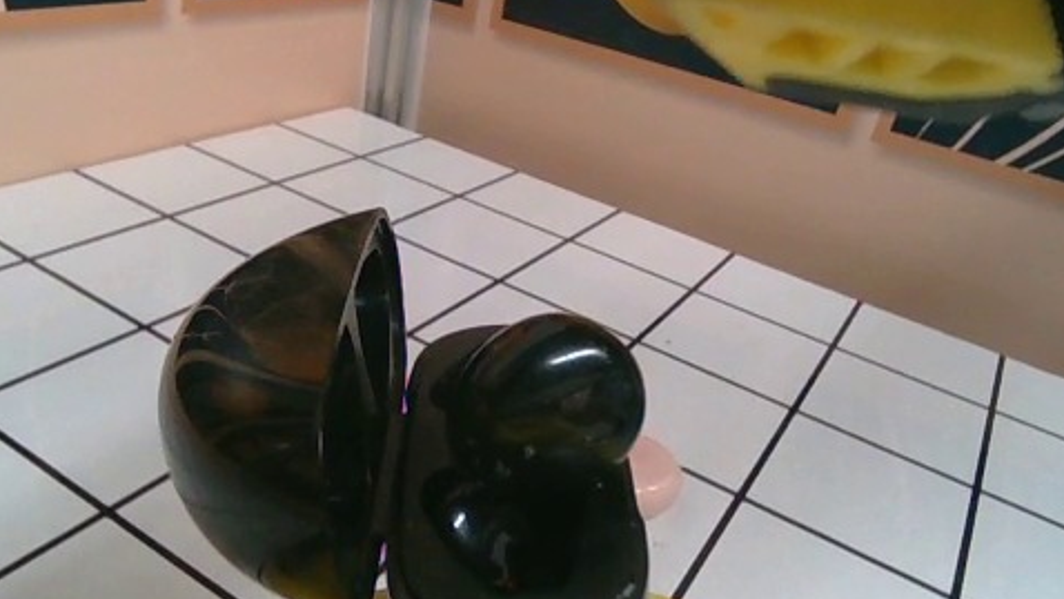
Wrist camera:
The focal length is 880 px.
**If the robot pushed the shiny black rounded earbud at 546,393 sideways toward the lid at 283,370, would it push to the left or right, as seen by the camera?**
left

**To centre the lid in a zoomed-in view, which direction should the image itself be dragged, right or left?**
right

